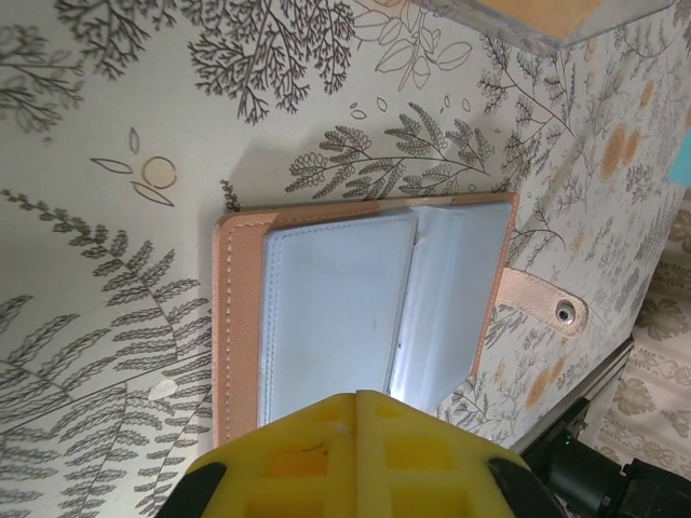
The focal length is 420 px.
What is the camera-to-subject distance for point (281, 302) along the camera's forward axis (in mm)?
120

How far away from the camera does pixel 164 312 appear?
106mm

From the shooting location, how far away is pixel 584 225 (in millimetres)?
310

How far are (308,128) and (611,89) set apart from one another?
23.6 centimetres

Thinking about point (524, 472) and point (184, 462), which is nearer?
point (524, 472)

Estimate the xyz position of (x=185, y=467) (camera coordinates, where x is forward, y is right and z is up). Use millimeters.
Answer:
(127, -50, -63)

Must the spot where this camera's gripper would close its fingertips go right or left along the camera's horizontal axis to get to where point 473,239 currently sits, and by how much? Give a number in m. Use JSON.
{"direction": "right", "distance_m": 0.051}

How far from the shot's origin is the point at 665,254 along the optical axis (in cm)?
61.8

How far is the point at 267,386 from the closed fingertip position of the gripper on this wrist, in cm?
4.4

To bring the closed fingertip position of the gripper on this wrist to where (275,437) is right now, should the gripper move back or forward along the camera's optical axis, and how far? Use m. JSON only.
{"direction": "back", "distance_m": 0.022}

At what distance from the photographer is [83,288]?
91mm

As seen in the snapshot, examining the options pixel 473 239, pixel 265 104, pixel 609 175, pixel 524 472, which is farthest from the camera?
pixel 609 175

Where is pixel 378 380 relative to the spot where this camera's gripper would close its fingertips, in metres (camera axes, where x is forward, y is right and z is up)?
(0.074, 0.010, -0.014)

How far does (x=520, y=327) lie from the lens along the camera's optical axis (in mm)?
287

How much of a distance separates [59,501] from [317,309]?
81 mm

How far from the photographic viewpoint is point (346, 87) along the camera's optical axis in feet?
0.400

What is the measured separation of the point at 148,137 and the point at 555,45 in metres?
0.175

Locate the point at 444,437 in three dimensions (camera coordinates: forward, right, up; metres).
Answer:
(0.070, 0.016, -0.030)

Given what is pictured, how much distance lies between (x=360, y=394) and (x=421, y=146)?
0.098 m

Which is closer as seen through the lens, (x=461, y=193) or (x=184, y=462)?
(x=184, y=462)

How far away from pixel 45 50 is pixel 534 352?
340 millimetres

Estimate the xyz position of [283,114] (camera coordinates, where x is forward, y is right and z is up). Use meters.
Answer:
(0.111, -0.017, 0.038)

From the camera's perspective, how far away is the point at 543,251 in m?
0.271

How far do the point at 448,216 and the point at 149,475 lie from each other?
0.429 ft

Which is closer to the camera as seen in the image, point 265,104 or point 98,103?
point 98,103

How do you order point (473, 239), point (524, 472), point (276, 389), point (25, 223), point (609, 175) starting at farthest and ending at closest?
point (609, 175)
point (473, 239)
point (276, 389)
point (25, 223)
point (524, 472)

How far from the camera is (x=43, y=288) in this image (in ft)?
0.282
